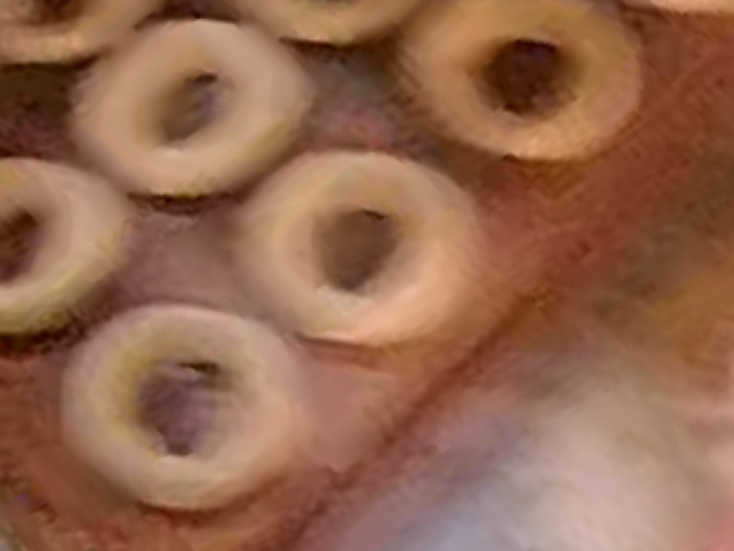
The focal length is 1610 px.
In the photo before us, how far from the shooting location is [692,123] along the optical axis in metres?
0.639

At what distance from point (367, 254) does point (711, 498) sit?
0.513 feet

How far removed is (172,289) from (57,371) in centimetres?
5.3

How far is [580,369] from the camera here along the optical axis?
0.609m

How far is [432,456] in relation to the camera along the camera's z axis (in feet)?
1.974

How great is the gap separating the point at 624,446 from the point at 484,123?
0.455 feet

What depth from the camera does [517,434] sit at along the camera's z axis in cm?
60.4

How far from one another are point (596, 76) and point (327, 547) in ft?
0.707

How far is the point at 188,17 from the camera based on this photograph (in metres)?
0.672

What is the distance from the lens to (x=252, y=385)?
0.601 m

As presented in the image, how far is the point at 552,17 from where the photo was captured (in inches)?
25.91

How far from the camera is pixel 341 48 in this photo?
0.656 meters

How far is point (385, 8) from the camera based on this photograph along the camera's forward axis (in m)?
0.657

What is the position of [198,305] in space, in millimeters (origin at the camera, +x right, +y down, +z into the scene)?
(-64, 11, 611)

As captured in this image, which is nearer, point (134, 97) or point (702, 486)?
point (702, 486)

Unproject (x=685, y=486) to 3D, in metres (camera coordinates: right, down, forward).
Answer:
(0.117, 0.077, 0.597)

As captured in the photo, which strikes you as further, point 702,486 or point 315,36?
point 315,36

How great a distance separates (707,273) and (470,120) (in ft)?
0.362

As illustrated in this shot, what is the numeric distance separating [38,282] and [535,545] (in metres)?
0.213

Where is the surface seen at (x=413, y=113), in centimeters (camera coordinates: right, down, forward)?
(1.9, -6.5, 64.0)

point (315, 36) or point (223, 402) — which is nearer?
point (223, 402)
